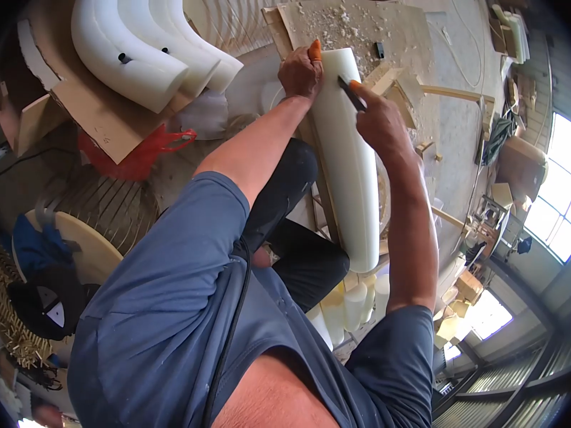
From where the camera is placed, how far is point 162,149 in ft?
1.768

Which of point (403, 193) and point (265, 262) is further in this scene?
point (265, 262)

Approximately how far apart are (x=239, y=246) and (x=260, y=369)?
248mm

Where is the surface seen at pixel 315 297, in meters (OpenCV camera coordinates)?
(0.086, 0.240, 0.593)

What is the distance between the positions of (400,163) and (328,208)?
0.358 metres

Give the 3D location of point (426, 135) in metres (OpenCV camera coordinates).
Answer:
(0.545, -0.310, 0.676)

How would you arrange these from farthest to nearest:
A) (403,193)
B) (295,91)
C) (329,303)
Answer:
(329,303), (295,91), (403,193)

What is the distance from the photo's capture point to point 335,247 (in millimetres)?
659

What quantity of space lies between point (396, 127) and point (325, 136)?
206mm

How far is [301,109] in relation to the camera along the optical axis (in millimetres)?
357

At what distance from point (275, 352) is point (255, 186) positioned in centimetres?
21.7

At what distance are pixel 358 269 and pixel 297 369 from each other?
57.7cm

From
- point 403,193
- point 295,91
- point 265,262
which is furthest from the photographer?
point 265,262

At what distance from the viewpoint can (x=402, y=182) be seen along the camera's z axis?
26.5cm

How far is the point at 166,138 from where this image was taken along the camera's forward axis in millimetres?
507

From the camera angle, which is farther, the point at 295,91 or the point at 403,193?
the point at 295,91

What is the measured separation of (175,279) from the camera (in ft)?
0.510

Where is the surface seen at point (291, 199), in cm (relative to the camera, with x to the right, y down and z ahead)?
(1.1, -2.7, 40.8)

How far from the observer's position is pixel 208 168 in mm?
256

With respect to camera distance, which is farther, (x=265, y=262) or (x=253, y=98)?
(x=253, y=98)

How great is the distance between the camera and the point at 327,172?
1.695 feet

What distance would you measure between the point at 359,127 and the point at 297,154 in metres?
0.127

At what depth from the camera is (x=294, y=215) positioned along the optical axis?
106.1 centimetres
